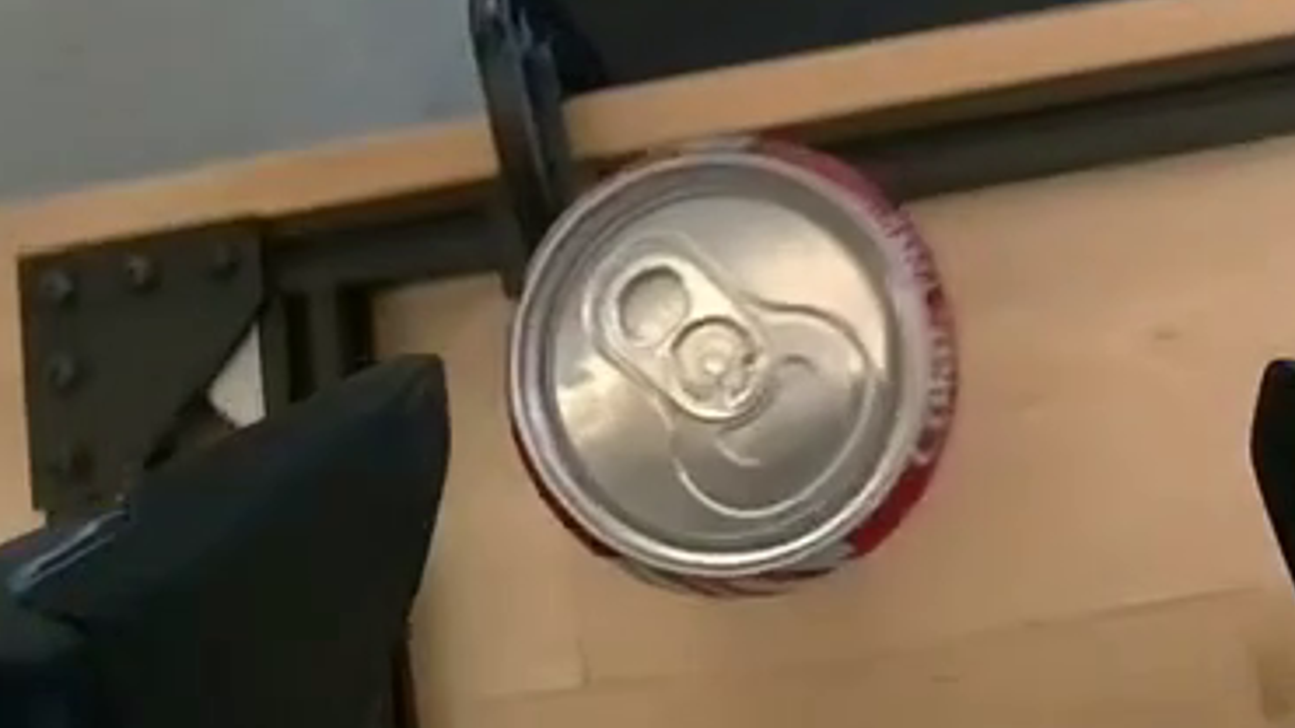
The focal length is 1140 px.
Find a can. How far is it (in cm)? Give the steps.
Location: (729, 330)
Edge pixels: (733, 141), (733, 593)
Span in the image = 593 - 141 = 452 px
Actual span ~ 6.0 cm
Depth = focal length * actual span / span in the image = 1140 * 6.0 / 452 = 15.1 cm
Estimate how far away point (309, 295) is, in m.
0.27
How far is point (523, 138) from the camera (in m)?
0.24
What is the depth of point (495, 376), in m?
0.28
